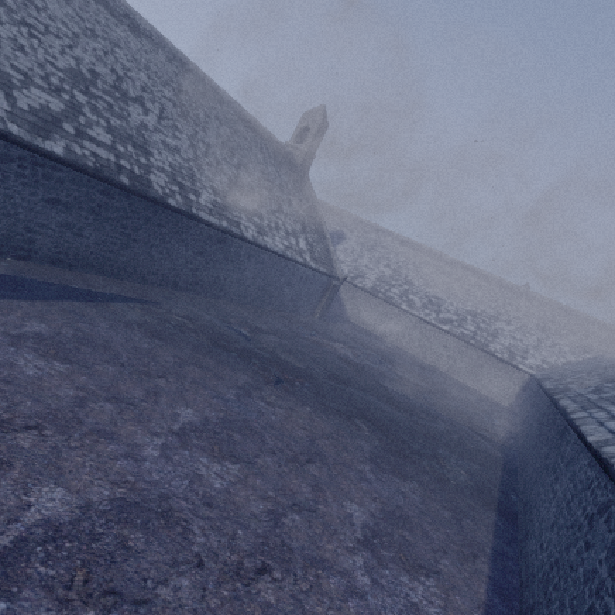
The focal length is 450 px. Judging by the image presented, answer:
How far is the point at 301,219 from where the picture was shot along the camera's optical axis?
2641 cm

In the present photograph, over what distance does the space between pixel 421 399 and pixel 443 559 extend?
482 inches

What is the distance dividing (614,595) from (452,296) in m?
34.5

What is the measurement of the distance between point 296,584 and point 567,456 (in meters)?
6.14

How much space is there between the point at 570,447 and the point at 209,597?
24.3ft

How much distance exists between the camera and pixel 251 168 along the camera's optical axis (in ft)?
72.9

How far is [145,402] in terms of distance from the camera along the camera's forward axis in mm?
8091

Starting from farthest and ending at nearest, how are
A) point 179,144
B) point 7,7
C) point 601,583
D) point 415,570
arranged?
point 179,144 → point 7,7 → point 415,570 → point 601,583

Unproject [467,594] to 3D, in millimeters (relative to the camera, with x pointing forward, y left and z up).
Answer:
(7242, -2413, -4220)

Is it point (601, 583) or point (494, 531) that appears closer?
point (601, 583)

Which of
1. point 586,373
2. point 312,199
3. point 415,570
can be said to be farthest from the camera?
point 312,199

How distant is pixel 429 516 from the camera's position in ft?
30.1

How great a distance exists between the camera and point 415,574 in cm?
708

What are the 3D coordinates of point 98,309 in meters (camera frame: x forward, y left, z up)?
(11.32, 5.06, 0.03)

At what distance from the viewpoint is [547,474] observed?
10.2 meters

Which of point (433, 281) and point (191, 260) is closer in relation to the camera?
point (191, 260)

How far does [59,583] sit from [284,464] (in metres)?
4.37

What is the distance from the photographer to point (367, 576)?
6503 millimetres

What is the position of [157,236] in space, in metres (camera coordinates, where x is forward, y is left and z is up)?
(15.32, 5.05, 2.50)

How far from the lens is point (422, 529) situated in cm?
852

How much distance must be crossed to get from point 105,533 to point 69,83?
1232cm

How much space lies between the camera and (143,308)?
43.3 ft
